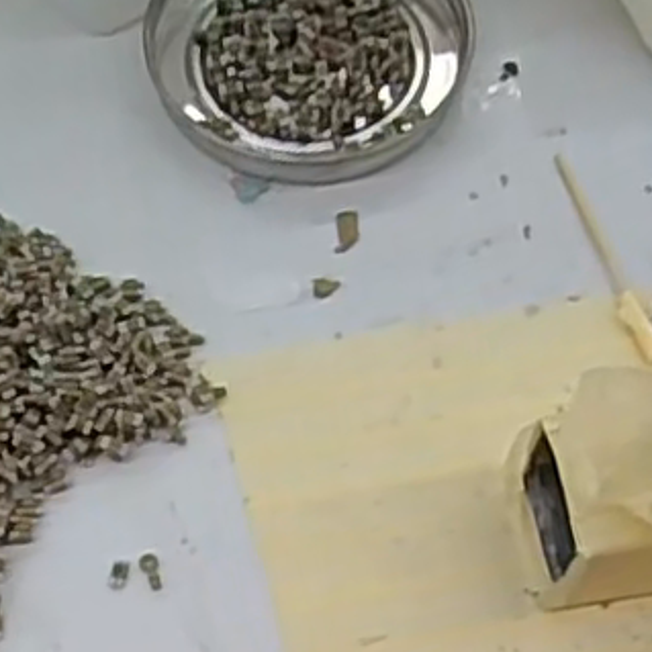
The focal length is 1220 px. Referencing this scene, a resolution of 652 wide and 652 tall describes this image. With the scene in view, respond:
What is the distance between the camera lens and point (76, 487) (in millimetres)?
258

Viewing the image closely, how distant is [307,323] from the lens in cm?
28.3

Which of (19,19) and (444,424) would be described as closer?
(444,424)

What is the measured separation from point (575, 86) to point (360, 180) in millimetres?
61

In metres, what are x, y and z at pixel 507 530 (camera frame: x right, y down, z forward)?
(0.039, 0.043, 0.258)

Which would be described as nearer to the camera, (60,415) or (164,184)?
(60,415)

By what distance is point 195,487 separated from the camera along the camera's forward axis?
0.260 meters

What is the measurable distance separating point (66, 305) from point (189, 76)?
7.2cm

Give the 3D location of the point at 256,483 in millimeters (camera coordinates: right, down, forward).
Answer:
(-15, 34, 261)

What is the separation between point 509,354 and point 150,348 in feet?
0.266

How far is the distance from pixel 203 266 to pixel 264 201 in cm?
2.4

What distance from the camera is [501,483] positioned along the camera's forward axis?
26.3 cm

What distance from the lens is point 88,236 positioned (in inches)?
11.49

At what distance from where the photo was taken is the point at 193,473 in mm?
261

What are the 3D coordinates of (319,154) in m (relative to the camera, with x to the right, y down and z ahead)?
(-0.002, -0.041, 0.305)

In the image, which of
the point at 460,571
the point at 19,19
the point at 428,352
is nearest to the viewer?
the point at 460,571

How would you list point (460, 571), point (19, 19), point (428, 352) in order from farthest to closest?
point (19, 19) > point (428, 352) > point (460, 571)

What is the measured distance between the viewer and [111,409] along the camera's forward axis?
263 millimetres

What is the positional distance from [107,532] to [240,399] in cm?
4.2

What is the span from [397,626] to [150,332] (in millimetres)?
86

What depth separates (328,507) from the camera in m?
0.260

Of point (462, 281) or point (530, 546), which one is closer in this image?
point (530, 546)

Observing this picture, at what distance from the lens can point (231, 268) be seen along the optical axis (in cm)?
28.9
